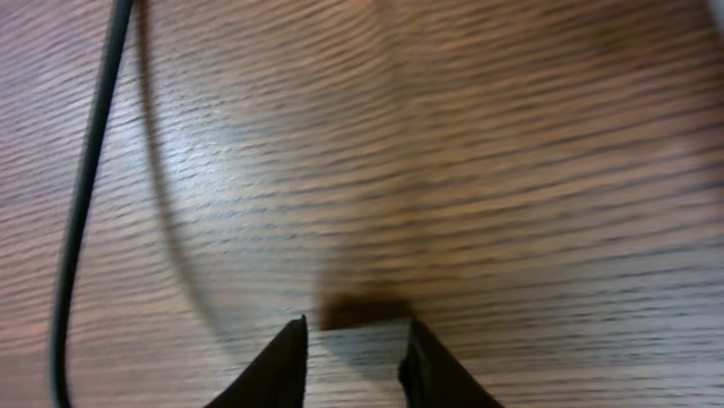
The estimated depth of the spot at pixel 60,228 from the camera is 11.6 cm.
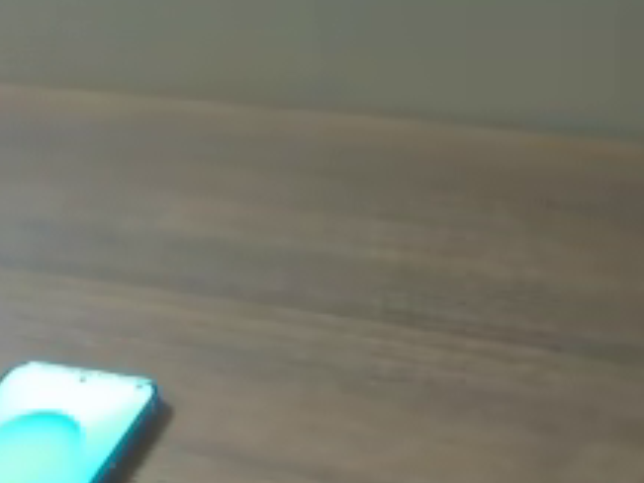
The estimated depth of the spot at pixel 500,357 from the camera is 41.8 cm.
